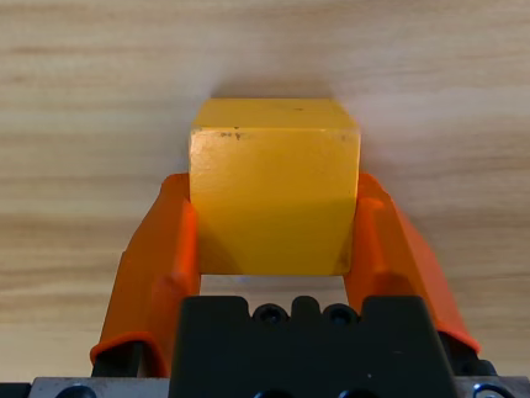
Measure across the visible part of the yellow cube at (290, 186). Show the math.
Physical size ≈ 4.2 cm
Edges: (190, 186), (356, 186)
Size in the image = 356 - 190 = 166 px
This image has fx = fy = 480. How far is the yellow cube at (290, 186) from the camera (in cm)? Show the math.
Depth = focal length * physical size / size in the image = 480 * 4.2 / 166 = 12.1 cm
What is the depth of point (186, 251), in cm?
11.1
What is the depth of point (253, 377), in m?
0.07
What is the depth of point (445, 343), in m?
0.09
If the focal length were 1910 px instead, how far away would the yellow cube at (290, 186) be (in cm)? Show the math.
Depth = focal length * physical size / size in the image = 1910 * 4.2 / 166 = 48.3 cm
